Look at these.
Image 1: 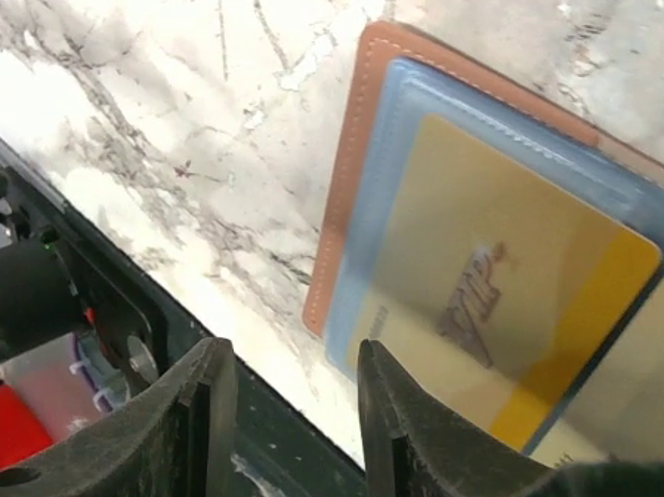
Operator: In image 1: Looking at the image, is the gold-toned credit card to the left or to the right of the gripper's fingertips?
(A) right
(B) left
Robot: A
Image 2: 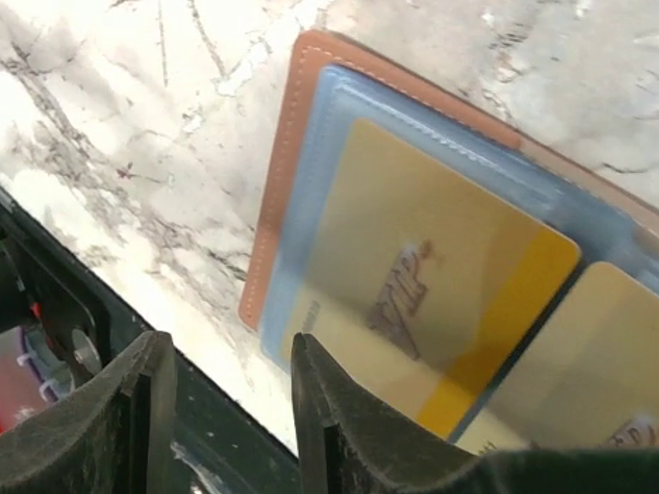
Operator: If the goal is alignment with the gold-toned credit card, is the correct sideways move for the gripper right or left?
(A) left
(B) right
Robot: B
